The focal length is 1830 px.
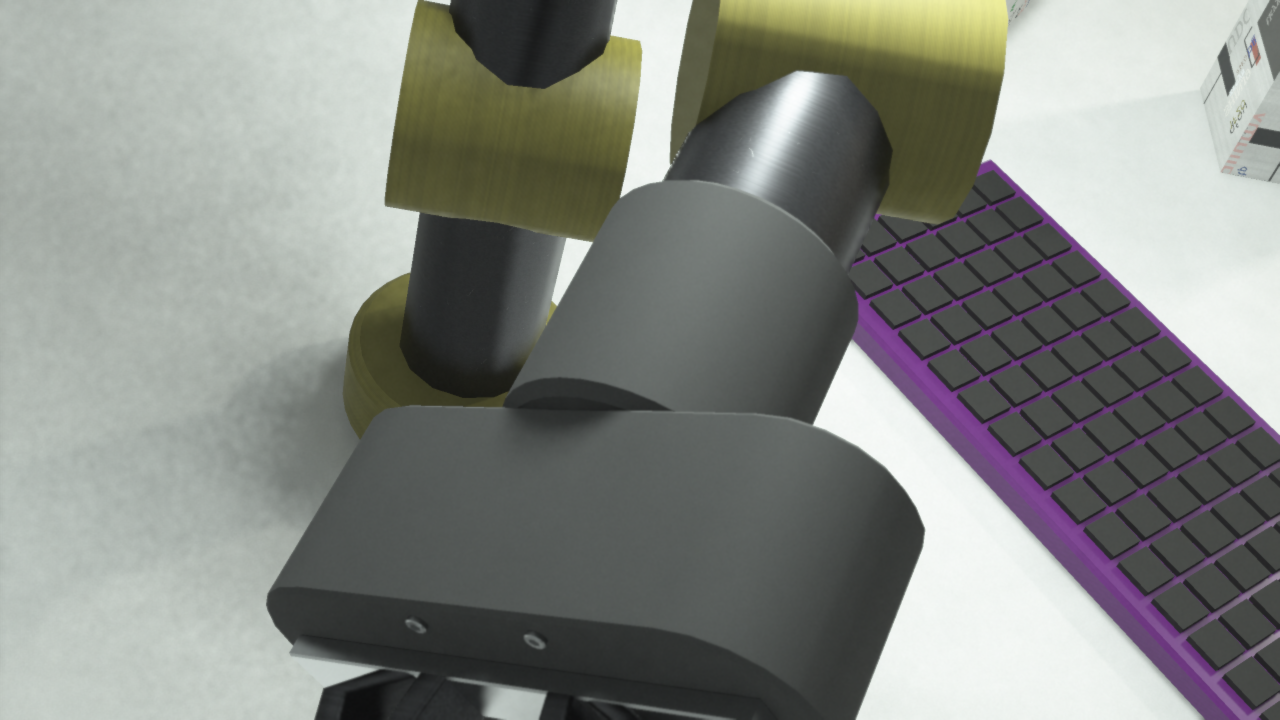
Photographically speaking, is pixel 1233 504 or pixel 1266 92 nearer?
pixel 1233 504

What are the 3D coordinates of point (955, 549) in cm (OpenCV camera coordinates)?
(12.4, 7.4, 72.0)

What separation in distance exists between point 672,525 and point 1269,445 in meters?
0.478

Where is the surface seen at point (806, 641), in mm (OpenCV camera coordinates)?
(32, 54, 350)

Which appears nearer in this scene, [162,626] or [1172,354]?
[162,626]

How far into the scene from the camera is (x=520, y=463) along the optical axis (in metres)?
0.402

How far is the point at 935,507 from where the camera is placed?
2.402ft

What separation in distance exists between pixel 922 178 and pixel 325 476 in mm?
297

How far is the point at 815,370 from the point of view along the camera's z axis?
1.397ft

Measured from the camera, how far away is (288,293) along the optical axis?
0.739 meters

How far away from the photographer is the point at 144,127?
78.4cm

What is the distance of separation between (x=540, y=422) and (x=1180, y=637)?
377mm

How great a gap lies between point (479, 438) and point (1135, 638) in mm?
377

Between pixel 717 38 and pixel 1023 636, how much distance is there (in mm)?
331

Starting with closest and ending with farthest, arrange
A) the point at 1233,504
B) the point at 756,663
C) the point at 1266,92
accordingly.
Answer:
the point at 756,663 → the point at 1233,504 → the point at 1266,92

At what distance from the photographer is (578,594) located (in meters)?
0.366

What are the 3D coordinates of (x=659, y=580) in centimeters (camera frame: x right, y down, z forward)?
(0.4, 4.3, 35.7)

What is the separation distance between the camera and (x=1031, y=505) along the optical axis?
72.6cm

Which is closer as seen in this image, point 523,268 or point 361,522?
point 361,522

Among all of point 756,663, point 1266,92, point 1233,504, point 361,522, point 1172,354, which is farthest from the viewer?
point 1266,92

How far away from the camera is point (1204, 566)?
2.366ft

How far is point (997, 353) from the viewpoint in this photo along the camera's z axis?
0.772 meters

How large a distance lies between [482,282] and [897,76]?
0.692ft
